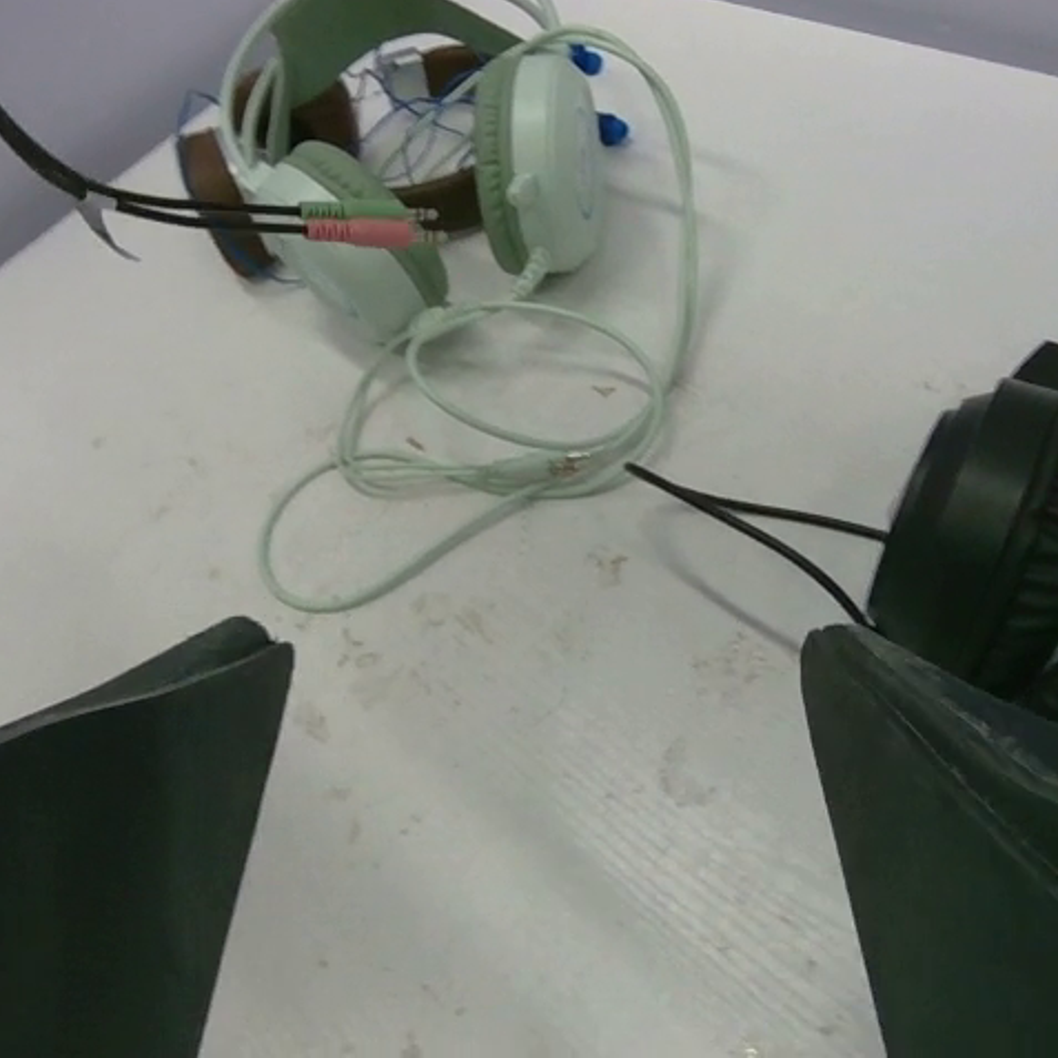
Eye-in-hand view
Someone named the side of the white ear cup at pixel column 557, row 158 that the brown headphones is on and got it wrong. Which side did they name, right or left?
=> right
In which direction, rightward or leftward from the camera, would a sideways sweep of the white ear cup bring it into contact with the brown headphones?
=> leftward
